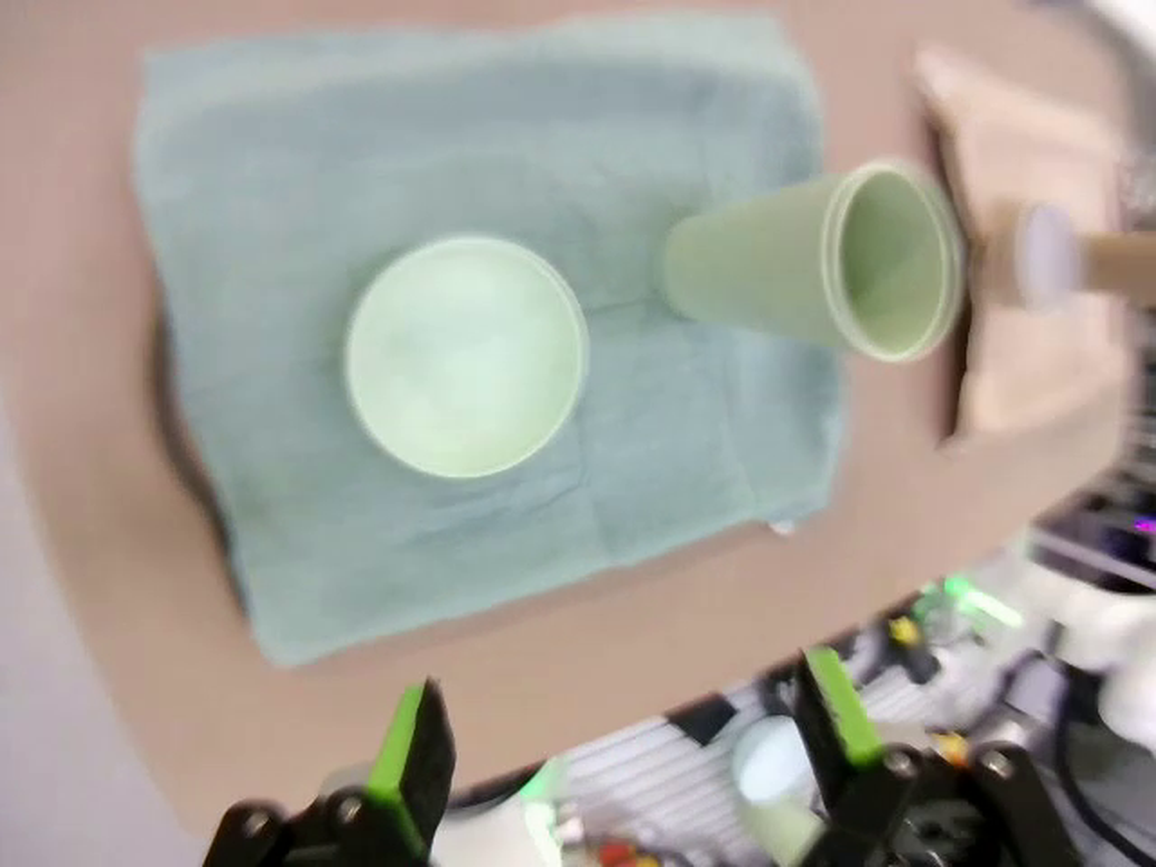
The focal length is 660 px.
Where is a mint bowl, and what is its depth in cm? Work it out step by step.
Position in the image: (466, 356)
Endpoints: (466, 235), (466, 479)
Apparent span = 479 − 235 = 244 px
Actual span ≈ 12.7 cm
Depth = focal length × actual span ÷ apparent span = 660 × 12.7 ÷ 244 = 34.4 cm
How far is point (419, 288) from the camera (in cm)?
32.9
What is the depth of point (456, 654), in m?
0.411
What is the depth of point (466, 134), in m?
0.328
